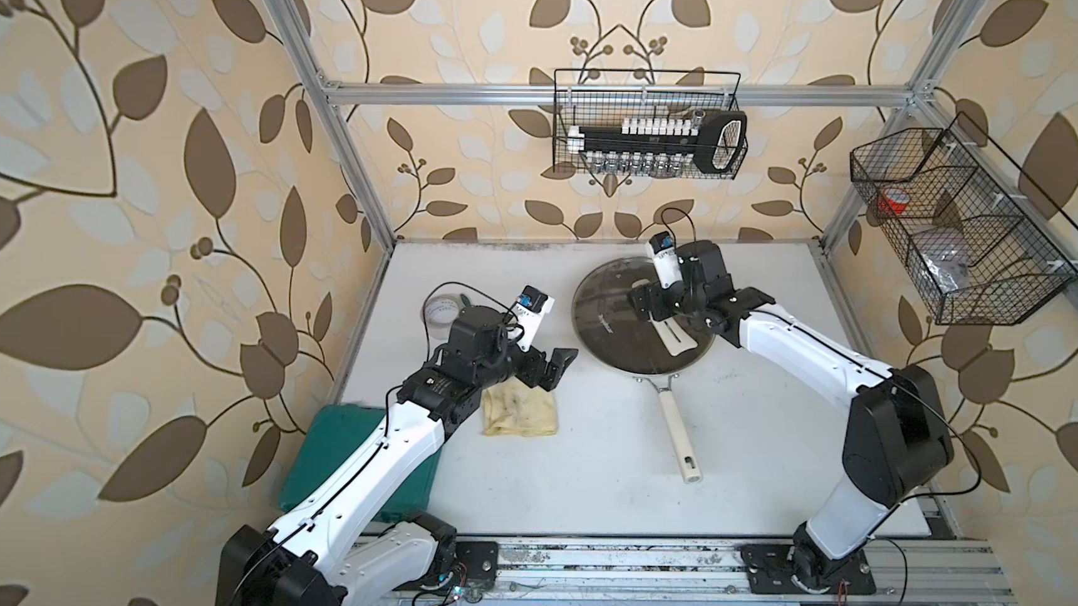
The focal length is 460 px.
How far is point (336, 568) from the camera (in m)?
0.421
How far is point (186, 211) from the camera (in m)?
0.643
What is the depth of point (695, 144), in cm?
85.9
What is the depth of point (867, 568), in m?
0.748
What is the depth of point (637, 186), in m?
1.132
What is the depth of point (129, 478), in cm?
54.8
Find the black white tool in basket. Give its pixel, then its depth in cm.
(641, 143), 84.7 cm
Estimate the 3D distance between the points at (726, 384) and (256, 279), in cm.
90.7
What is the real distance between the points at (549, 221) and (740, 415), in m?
0.659
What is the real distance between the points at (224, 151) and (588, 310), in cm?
76.0
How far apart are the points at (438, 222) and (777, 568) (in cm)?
104.4
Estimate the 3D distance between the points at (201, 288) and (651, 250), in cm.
68.8
